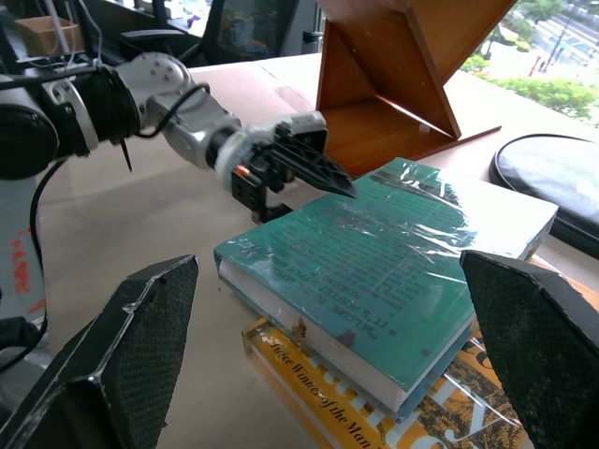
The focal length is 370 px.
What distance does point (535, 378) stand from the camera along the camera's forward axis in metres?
0.07

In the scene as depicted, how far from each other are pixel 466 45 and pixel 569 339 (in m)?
0.43

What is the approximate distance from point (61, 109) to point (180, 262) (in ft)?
0.83

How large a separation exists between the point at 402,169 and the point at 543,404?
0.28 metres

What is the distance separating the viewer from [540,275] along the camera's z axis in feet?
0.24

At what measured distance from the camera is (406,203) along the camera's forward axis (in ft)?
0.95

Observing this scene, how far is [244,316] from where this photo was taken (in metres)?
0.27

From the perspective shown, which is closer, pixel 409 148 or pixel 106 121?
pixel 106 121

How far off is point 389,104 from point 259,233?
1.222 feet

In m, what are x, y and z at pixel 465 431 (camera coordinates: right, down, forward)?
(0.088, 0.107, 0.187)

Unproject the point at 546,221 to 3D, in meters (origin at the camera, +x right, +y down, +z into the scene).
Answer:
(0.188, -0.002, 0.272)

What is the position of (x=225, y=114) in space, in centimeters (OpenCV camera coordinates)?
(-6.1, -9.6, 32.5)

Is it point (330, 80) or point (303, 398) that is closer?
point (303, 398)

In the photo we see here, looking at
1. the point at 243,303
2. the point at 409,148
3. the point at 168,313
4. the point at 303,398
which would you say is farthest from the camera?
the point at 409,148

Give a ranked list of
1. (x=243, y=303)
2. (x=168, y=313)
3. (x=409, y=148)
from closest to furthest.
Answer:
(x=168, y=313), (x=243, y=303), (x=409, y=148)

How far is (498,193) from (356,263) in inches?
6.02

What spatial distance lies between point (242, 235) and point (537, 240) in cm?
21.8

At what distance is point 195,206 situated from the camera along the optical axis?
1.149 ft

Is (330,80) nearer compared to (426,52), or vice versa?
(426,52)

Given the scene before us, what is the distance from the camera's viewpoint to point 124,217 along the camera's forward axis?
0.34m

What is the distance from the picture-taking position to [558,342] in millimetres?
64

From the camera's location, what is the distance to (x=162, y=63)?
0.32m

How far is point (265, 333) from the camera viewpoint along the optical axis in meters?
0.23
